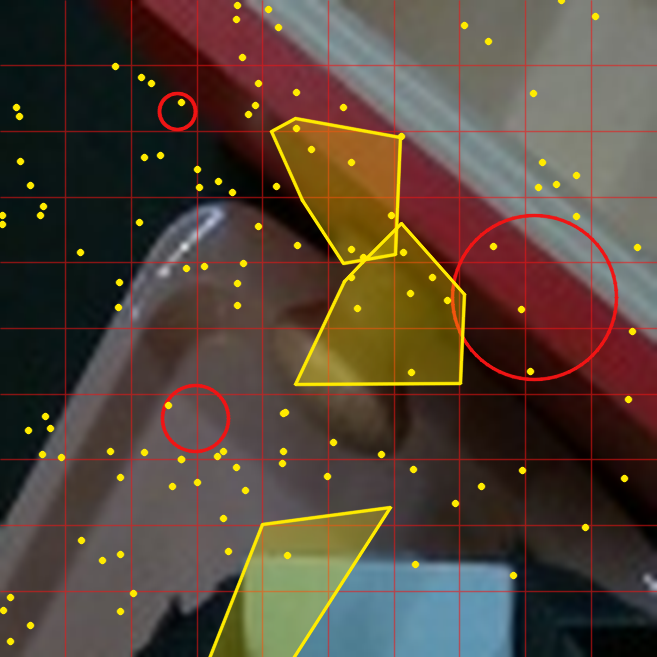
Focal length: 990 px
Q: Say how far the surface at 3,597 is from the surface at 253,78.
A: 11.0 centimeters
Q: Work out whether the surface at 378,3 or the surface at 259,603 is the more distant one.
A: the surface at 378,3
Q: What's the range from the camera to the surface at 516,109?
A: 18.8 centimeters
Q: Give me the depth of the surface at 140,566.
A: 19.6 centimeters
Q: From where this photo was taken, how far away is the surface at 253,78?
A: 11.1 centimeters
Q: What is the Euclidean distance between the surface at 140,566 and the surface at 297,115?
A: 10.7 centimeters
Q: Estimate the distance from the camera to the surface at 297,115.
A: 10.9 centimeters
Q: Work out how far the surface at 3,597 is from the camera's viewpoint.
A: 18.6 centimeters
